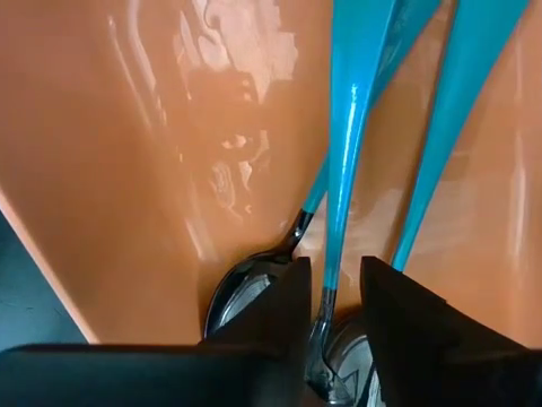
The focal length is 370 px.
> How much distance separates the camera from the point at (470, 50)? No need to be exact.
The camera is 9 cm from the point at (470, 50).
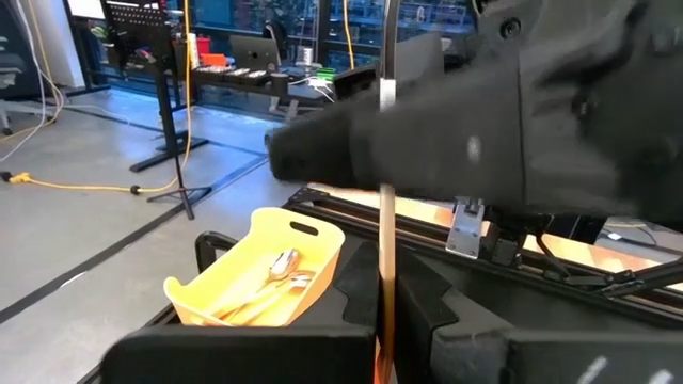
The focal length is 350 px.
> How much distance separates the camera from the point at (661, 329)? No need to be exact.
The camera is 47 cm from the point at (661, 329).
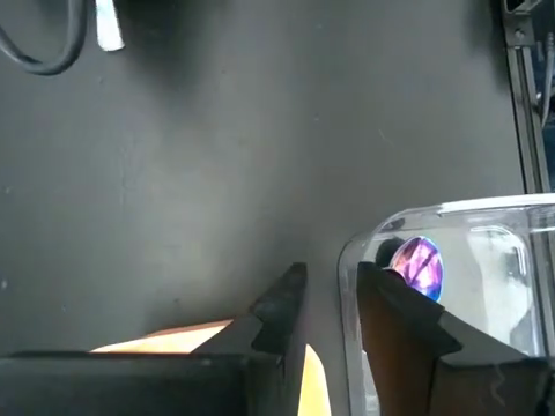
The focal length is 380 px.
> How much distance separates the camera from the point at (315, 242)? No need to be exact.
The camera is 28 cm from the point at (315, 242).
